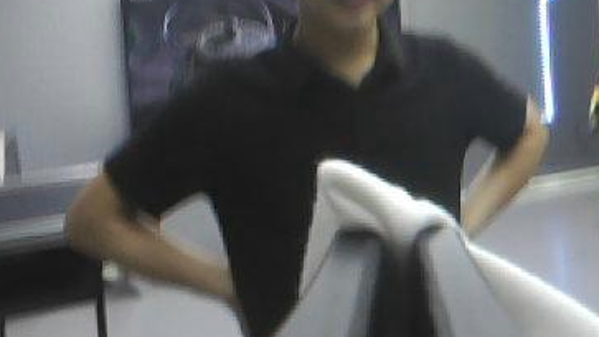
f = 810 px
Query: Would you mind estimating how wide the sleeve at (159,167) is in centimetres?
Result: 14 centimetres
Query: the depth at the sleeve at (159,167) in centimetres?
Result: 99 centimetres
